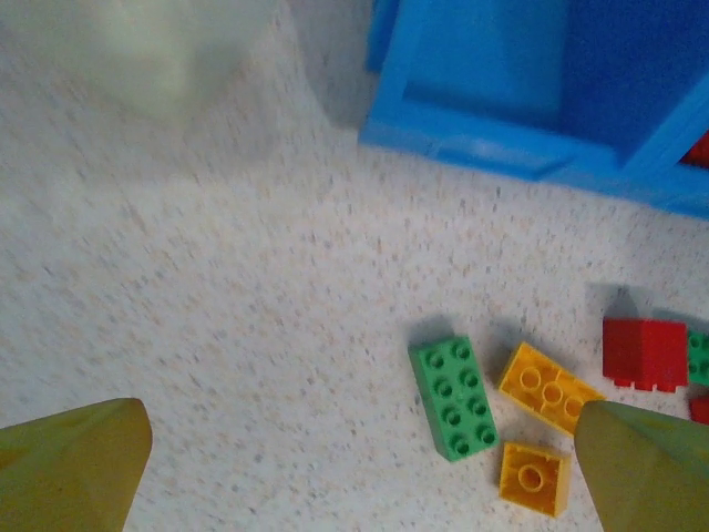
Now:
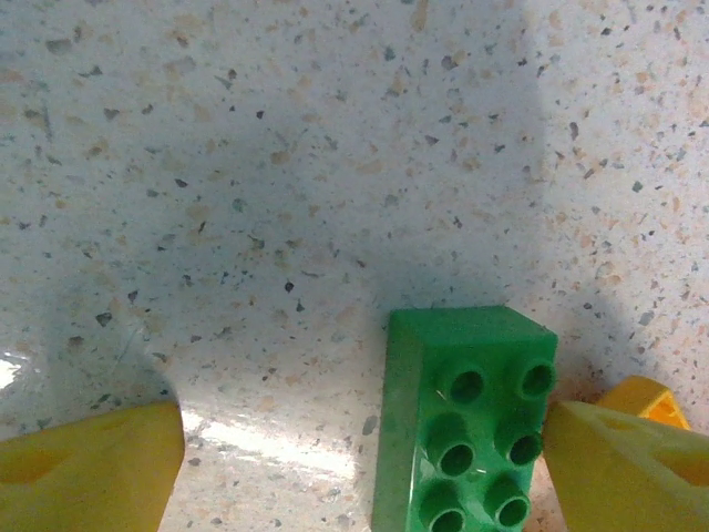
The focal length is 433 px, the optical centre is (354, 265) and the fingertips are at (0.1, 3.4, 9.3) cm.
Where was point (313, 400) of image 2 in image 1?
[391, 394]
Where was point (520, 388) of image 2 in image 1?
[458, 357]
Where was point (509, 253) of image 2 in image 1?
[446, 312]
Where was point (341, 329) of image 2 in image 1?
[391, 362]
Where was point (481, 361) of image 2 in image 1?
[441, 352]
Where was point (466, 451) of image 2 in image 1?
[449, 387]
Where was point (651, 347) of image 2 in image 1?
[534, 331]
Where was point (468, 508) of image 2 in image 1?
[461, 412]
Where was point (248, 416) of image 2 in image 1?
[368, 407]
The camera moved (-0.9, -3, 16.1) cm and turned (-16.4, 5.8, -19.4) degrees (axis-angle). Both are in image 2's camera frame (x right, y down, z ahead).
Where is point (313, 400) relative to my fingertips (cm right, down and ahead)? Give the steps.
Same point in image 1: (391, 394)
Lens distortion: small
Corrected for the turn = (391, 394) rotated by (16.4, -5.8, 19.4) degrees = (324, 266)
Shift in y = 266 − 400 = -134 px
Pixels from centre = 266 − 265 = 1 px
Depth = (focal length × move down − pixels from centre × move ahead) ÷ shift = (433 × (-3) − 1 × 16.1) ÷ (-134) = (-1299 − 16.1) ÷ (-134) = -1315.1 ÷ (-134) = 9.8 cm
Right of the camera = (x − centre x) × depth ÷ focal length = (313 − 354) × 9.8 ÷ 433 = -0.9 cm
Down from the camera = (y − centre y) × depth ÷ focal length = (400 − 265) × 9.8 ÷ 433 = 3.1 cm
Offset = (right, down, depth) − fingertips = (-0.9, 3.1, 9.8) − (0.1, 3.4, 9.3) = (-1.0, -0.3, 0.5) cm
Between the fingers? maybe
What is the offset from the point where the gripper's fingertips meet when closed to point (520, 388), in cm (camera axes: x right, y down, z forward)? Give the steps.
Same point in image 1: (458, 357)
Lens distortion: small
Corrected for the turn = (458, 357) rotated by (16.4, -5.8, 19.4) degrees = (397, 254)
Shift in y = 254 − 388 = -134 px
Pixels from centre = 254 − 265 = -11 px
Depth = (focal length × move down − pixels from centre × move ahead) ÷ shift = (433 × (-3) − (-11) × 16.1) ÷ (-134) = (-1299 − (-177.1)) ÷ (-134) = -1121.9 ÷ (-134) = 8.4 cm
Right of the camera = (x − centre x) × depth ÷ focal length = (520 − 354) × 8.4 ÷ 433 = 3.2 cm
Down from the camera = (y − centre y) × depth ÷ focal length = (388 − 265) × 8.4 ÷ 433 = 2.4 cm
Offset = (right, down, depth) − fingertips = (3.2, 2.4, 8.4) − (0.1, 3.4, 9.3) = (3.1, -1.0, -0.9) cm
Between the fingers? maybe
